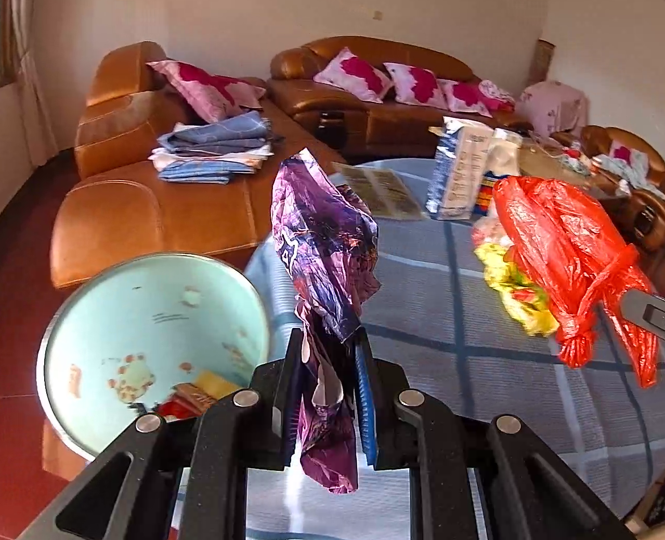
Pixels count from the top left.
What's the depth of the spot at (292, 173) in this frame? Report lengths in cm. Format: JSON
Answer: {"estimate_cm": 15.3}
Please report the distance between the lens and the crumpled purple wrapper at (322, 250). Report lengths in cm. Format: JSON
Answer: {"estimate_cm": 12.4}
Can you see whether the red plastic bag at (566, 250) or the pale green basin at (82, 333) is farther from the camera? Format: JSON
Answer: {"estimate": "pale green basin"}
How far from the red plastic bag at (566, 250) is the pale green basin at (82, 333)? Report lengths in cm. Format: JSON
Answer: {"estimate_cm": 40.1}
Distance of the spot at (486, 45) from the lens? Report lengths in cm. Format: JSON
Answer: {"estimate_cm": 260.7}
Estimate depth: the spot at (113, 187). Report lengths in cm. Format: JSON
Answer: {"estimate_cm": 79.6}
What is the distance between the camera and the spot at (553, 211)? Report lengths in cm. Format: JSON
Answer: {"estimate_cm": 15.1}
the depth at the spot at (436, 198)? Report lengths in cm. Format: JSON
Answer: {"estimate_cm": 39.3}
